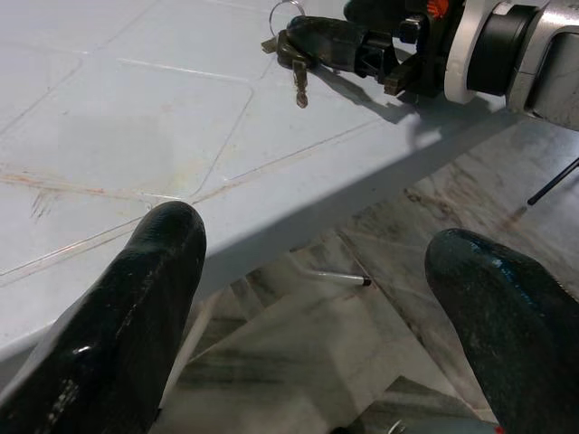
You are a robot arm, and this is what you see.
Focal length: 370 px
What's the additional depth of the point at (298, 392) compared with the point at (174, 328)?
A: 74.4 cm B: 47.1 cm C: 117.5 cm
A: 74.4 cm
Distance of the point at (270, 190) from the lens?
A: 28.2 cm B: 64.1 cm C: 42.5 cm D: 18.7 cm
D: 18.7 cm
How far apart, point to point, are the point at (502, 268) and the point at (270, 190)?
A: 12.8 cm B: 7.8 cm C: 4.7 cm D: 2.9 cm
A: 12.8 cm
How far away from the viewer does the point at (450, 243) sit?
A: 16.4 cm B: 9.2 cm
B: 9.2 cm
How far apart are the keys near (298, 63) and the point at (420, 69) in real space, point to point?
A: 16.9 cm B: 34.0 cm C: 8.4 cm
C: 8.4 cm
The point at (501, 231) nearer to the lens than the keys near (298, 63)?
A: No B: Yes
A: No
